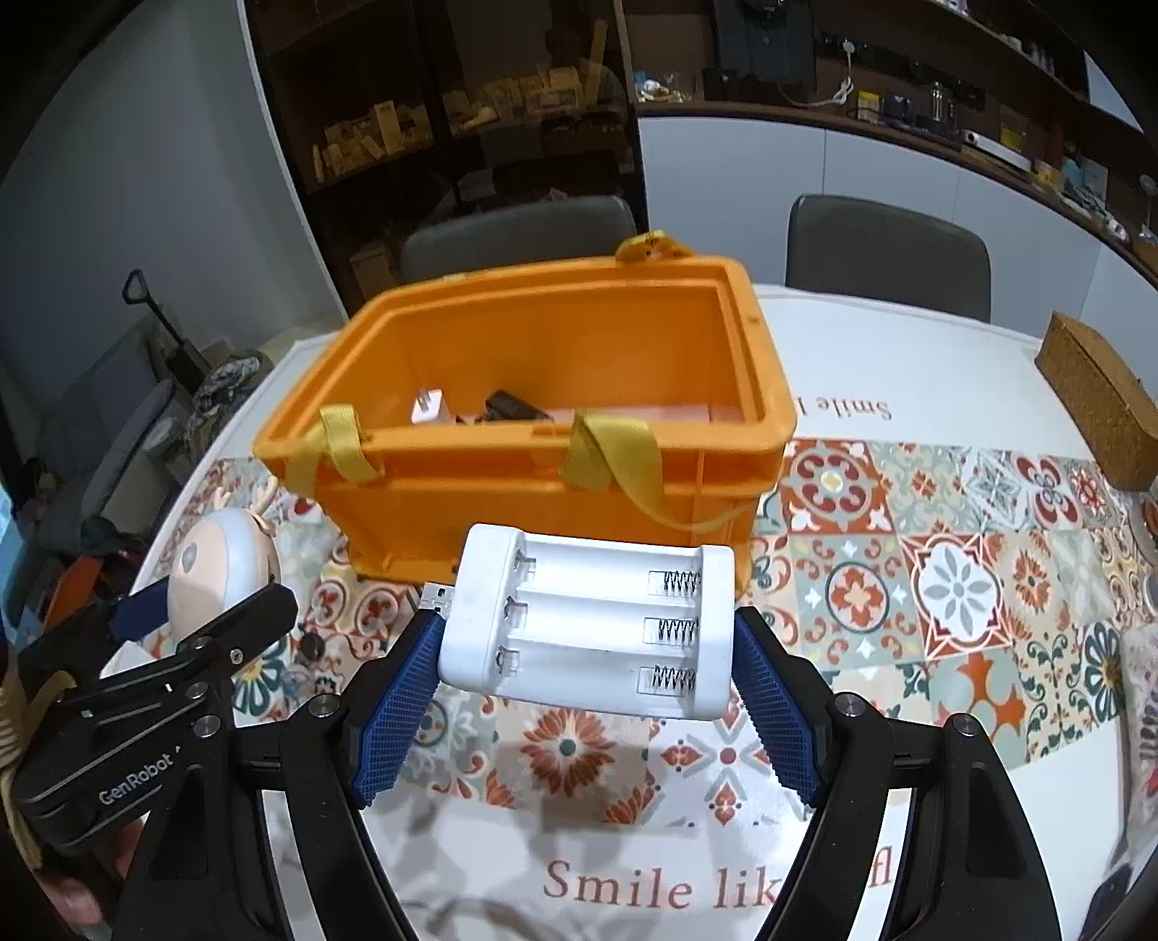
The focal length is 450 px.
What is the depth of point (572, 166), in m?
1.04
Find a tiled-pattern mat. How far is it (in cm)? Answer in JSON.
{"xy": [941, 565], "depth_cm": 25.4}
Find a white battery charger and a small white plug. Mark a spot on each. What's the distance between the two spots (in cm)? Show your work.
White battery charger: pixel (590, 616), depth ~ 11.3 cm
Small white plug: pixel (428, 406), depth ~ 34.9 cm
Difference in the image plane ~ 17.0 cm
Depth difference = 34.9 - 11.3 = 23.6 cm
Total distance = sqrt(difference in the image plane**2 + depth difference**2) = sqrt(17.0**2 + 23.6**2) = 29.1 cm
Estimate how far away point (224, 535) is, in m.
0.12
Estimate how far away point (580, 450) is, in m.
0.17
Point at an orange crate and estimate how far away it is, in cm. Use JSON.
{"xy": [449, 464], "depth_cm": 19.8}
